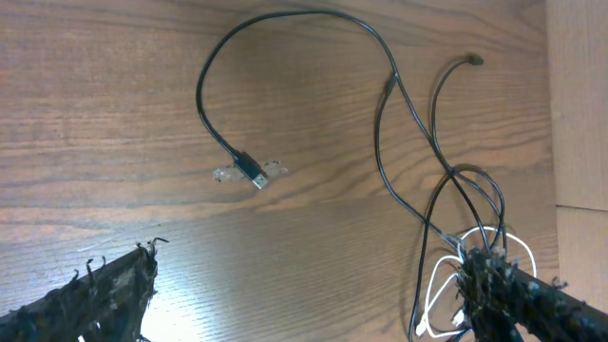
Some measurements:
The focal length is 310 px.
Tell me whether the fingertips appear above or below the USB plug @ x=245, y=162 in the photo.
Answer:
The fingertips appear below the USB plug @ x=245, y=162 in the photo.
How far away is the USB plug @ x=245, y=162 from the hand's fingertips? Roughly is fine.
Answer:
The USB plug @ x=245, y=162 is 10 in away.
